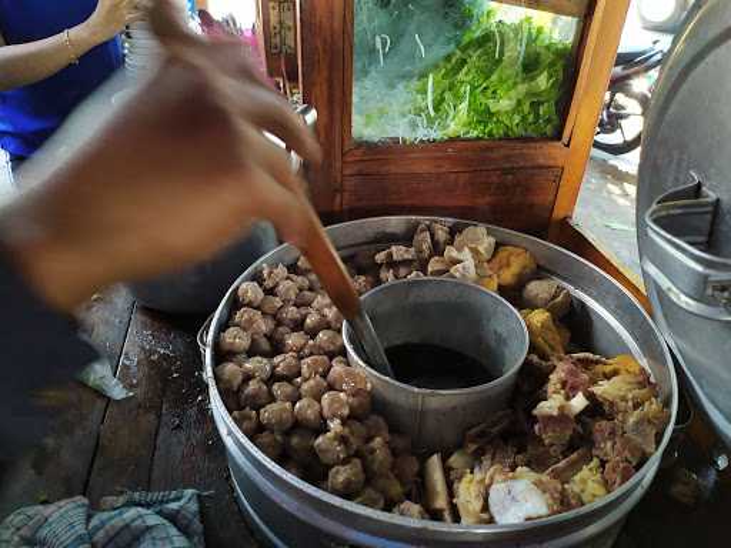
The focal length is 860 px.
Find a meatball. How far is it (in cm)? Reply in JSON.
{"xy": [347, 378], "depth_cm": 76.4}
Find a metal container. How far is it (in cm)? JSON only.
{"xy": [444, 330], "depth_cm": 88.0}
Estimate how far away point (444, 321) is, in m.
0.873
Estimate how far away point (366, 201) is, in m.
0.958
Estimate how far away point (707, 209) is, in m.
0.619
